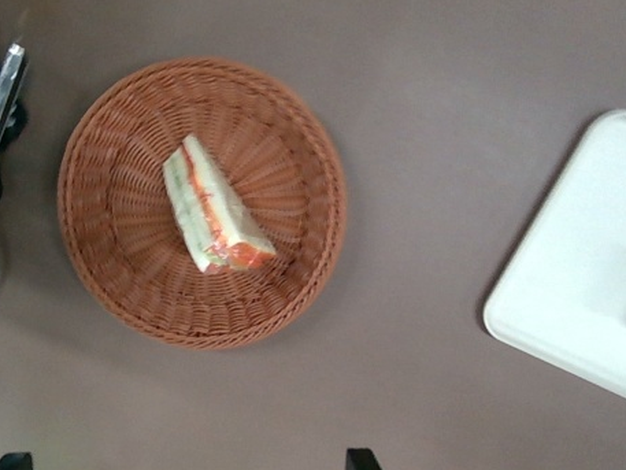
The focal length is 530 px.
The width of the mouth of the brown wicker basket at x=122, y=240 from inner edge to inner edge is 0.275 m.
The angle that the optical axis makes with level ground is 80 degrees.
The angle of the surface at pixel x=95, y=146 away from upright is 33 degrees.
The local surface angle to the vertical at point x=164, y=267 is 89 degrees.
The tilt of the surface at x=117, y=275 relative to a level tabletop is 53 degrees.
